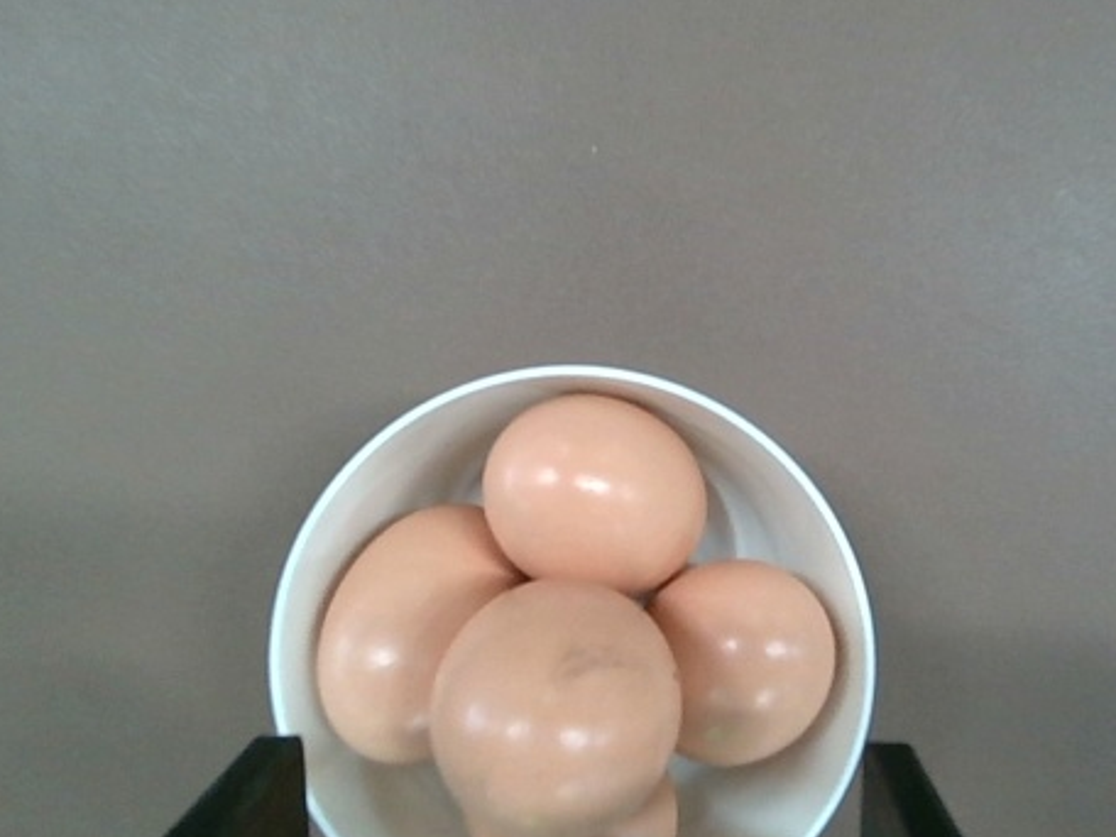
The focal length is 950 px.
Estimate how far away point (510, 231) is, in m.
0.227
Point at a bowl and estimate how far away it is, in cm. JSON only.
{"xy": [390, 818], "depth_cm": 19.1}
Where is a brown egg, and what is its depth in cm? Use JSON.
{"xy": [434, 566], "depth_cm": 18.9}
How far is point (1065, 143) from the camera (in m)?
0.230
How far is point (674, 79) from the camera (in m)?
0.227
